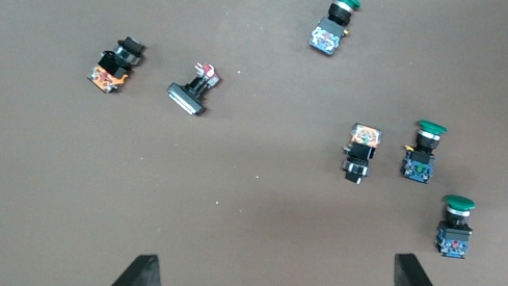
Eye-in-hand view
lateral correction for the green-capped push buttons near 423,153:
Right
